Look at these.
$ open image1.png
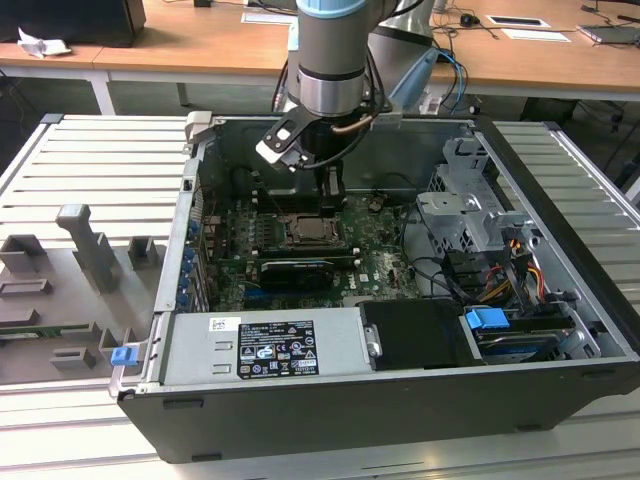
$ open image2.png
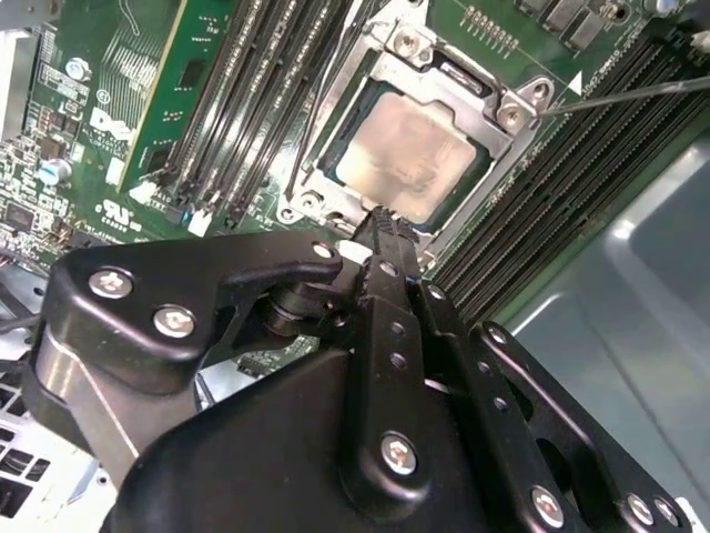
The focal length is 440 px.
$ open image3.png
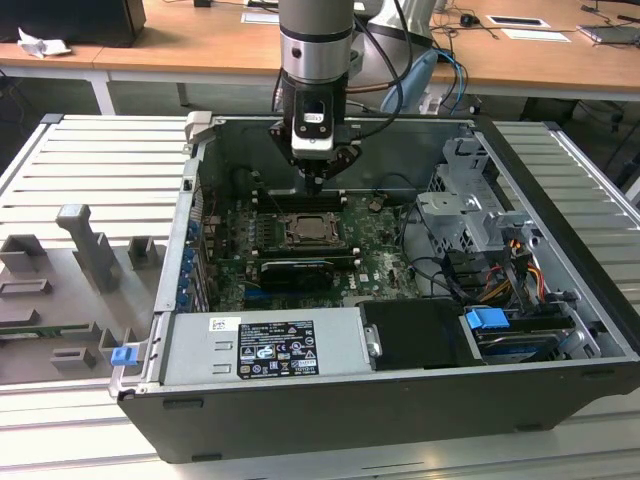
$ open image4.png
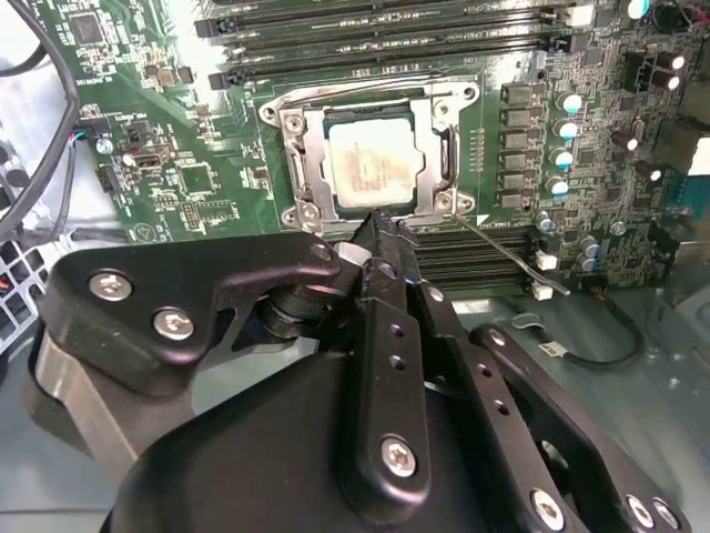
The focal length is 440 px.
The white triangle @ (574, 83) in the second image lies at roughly 158 mm from the camera.
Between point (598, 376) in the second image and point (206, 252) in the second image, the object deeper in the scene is point (598, 376) in the second image.
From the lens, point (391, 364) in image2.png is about 80 mm away.
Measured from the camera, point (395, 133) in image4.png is 205 mm away.
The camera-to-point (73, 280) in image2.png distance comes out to 65 mm.
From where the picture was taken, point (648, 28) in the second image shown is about 147 mm away.
